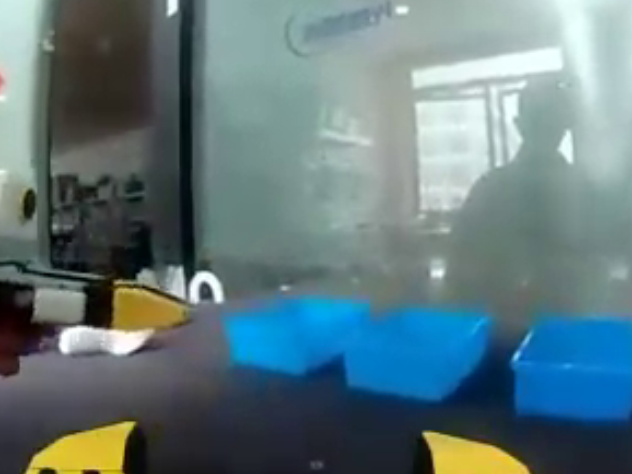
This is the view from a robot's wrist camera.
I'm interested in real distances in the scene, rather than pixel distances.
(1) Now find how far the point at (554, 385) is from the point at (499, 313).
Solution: Close to 355 millimetres.
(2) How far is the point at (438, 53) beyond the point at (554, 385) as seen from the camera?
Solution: Something like 361 millimetres.
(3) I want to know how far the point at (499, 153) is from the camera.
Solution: About 663 millimetres from the camera.
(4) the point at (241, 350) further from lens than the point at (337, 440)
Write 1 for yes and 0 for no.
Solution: 1
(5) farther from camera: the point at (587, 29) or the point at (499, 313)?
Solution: The point at (499, 313), it's more distant.
